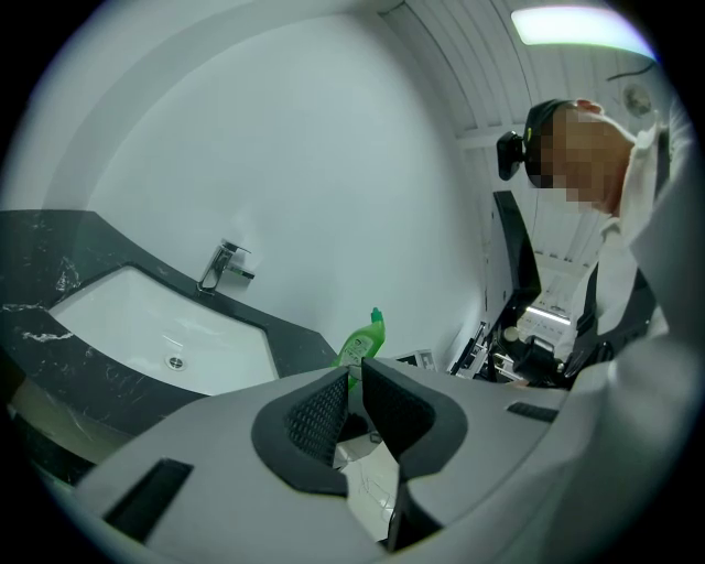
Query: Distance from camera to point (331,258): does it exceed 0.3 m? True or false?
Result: true
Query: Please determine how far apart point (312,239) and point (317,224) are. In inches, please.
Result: about 2.6 in
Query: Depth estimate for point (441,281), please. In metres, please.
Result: about 1.423 m
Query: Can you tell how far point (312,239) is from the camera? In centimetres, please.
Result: about 63.7 cm
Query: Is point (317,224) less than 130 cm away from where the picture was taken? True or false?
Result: true
